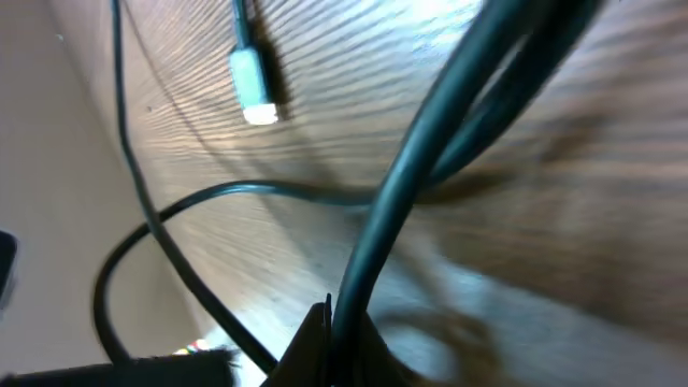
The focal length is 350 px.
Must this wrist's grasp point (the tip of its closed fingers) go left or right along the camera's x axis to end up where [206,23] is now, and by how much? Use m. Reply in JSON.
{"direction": "left", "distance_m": 0.056}

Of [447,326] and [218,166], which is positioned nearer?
[447,326]

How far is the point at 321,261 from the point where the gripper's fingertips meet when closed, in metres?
0.057

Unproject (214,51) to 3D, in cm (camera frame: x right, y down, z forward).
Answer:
(-5.5, -6.1, 15.0)

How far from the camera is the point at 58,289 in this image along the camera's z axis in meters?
0.570

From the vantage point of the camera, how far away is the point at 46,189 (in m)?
0.552

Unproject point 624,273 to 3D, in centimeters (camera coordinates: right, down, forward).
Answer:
(5.1, 1.5, 6.2)

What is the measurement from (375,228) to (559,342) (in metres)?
0.052

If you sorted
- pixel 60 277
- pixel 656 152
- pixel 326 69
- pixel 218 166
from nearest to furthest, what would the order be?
1. pixel 656 152
2. pixel 326 69
3. pixel 218 166
4. pixel 60 277

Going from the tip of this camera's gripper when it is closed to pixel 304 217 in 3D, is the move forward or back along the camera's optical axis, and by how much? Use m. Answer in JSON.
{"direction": "forward", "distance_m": 0.053}

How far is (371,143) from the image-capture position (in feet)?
0.323

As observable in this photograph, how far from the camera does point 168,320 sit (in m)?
0.684

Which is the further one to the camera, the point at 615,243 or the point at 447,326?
the point at 447,326

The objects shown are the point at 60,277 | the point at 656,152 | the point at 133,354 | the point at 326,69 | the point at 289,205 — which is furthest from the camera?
the point at 133,354

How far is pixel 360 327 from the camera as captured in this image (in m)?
0.076

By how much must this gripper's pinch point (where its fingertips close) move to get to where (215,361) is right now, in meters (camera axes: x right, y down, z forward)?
(-0.042, 0.022, 0.022)

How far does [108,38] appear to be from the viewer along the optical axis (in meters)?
0.294

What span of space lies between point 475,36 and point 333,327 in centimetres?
6.4

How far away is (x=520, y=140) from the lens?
66 millimetres

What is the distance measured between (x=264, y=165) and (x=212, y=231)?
5.81 inches

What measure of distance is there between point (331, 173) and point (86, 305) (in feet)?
2.223

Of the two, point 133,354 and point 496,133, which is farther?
point 133,354

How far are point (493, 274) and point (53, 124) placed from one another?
2.282 feet

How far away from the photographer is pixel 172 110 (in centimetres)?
23.3

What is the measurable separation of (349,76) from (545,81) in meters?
0.050

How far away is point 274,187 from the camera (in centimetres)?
15.5

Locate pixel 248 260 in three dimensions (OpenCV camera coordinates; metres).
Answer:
(-0.062, 0.046, 0.235)
